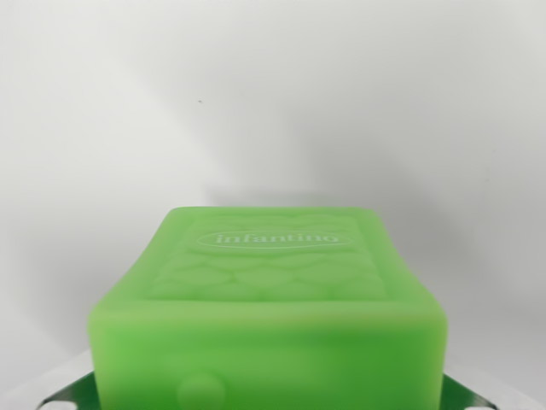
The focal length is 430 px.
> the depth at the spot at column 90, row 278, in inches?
Roughly 5.8 in
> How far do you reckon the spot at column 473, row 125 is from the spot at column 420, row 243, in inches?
Roughly 1.6 in
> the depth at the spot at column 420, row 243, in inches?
Roughly 5.7 in
